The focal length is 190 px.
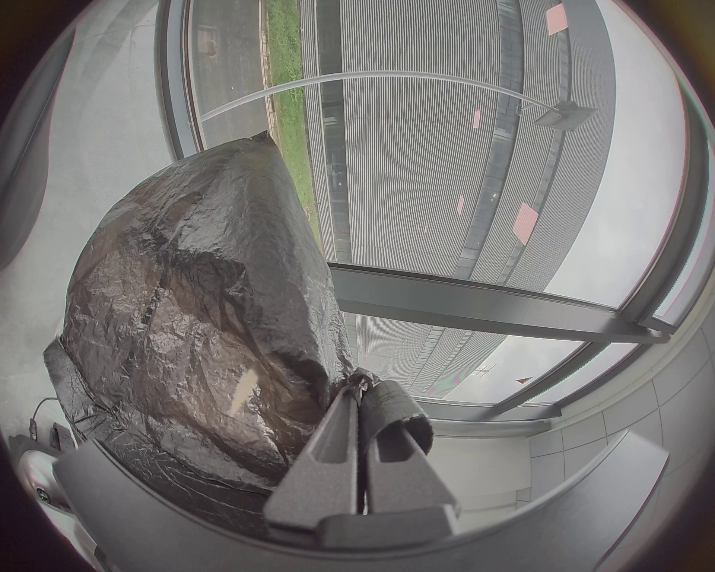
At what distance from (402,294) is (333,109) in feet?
2.07

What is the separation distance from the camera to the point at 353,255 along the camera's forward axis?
72.3 centimetres

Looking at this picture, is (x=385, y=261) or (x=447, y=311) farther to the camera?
(x=385, y=261)

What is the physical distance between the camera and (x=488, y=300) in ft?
2.00

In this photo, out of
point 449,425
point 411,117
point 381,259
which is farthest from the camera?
point 449,425

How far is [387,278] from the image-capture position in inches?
27.09

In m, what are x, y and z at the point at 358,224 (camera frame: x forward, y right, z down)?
(0.656, 0.002, -0.216)

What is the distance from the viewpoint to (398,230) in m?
0.65

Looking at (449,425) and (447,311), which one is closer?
(447,311)

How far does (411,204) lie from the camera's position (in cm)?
59.1

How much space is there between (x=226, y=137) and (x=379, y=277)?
72.2 centimetres

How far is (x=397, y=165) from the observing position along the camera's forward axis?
52.3cm

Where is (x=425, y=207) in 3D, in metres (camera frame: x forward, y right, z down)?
(0.597, 0.225, -0.264)

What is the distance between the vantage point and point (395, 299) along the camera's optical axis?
627 millimetres

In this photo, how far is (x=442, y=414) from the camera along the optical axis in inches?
66.41

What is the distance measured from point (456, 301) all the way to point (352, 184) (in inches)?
20.50

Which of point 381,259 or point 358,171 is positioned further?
point 381,259

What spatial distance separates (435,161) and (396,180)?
14.0cm

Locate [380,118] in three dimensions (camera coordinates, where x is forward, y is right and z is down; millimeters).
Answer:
(450, 68, -492)

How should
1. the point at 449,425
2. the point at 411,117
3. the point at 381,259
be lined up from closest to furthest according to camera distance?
1. the point at 411,117
2. the point at 381,259
3. the point at 449,425

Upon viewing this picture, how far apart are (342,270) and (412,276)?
0.27 meters

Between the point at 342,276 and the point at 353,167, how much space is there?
0.37m

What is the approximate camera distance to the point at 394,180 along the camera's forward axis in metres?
0.55
